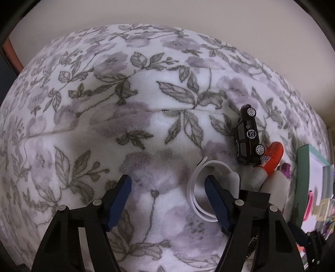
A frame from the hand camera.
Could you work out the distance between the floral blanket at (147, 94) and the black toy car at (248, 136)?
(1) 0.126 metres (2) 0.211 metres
(1) 0.126 metres
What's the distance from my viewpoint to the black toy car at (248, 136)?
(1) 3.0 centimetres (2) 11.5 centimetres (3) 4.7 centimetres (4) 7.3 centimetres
(2) 11.5 centimetres
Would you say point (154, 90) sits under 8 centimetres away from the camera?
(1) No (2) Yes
(1) No
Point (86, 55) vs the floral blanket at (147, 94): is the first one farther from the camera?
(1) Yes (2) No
(1) Yes
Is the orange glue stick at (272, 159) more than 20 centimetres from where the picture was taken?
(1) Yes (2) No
(2) No
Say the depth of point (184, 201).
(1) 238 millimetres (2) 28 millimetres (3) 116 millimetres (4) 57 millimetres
(3) 116 millimetres
